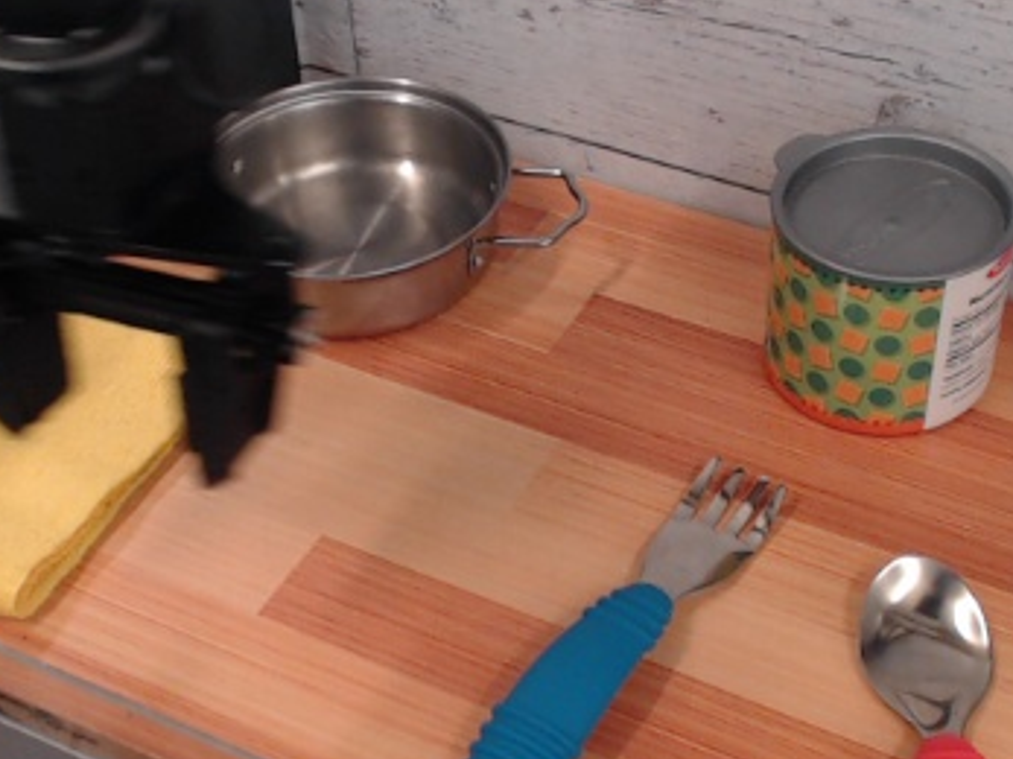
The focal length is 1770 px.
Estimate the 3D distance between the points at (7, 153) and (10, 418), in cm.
8.0
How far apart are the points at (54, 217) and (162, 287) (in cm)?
2.9
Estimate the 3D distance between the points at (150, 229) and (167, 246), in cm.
0.8
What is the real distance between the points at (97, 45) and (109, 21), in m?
0.005
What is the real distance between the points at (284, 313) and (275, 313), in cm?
0.2
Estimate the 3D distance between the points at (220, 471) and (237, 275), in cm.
5.0
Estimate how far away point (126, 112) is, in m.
0.370
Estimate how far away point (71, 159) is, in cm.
37.1
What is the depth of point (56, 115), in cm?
36.5
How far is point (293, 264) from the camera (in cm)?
37.9
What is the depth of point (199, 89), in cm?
39.7
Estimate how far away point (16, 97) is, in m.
0.366
